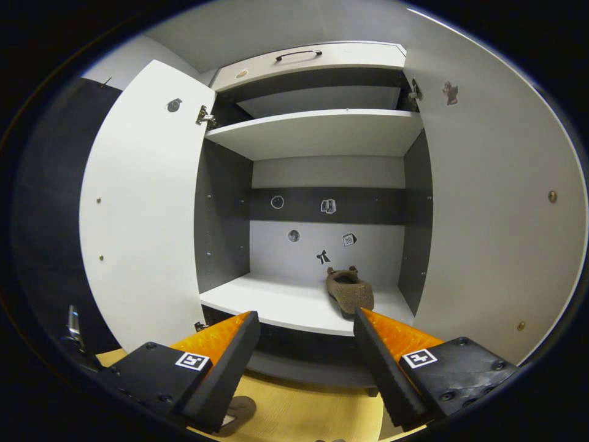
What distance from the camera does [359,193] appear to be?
556 mm

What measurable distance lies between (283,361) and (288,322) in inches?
8.36

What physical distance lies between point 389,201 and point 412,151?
18.3cm

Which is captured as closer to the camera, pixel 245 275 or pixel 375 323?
pixel 375 323

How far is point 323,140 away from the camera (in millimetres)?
474

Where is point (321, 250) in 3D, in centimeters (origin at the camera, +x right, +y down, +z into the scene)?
(8.1, 10.3, 58.8)

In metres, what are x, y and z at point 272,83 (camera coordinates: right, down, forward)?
(-0.068, -0.426, 0.407)

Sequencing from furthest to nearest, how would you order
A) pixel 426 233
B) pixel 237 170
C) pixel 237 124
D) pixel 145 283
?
pixel 237 170 > pixel 237 124 > pixel 426 233 > pixel 145 283

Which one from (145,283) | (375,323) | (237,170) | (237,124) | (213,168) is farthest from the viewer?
(237,170)

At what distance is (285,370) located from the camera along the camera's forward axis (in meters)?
0.35

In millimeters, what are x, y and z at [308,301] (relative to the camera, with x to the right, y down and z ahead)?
(33, 221, 437)

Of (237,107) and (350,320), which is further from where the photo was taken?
(237,107)

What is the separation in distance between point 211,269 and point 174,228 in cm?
17.8

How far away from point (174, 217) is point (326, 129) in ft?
1.32

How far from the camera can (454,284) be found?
0.539 feet

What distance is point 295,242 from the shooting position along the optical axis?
0.61 meters

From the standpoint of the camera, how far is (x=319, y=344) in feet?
1.57

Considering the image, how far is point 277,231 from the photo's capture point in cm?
63.4

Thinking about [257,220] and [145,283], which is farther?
[257,220]

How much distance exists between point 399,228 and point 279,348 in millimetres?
536

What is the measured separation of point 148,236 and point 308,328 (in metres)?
0.36

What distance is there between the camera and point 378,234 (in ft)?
1.76

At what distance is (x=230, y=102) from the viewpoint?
0.48 m
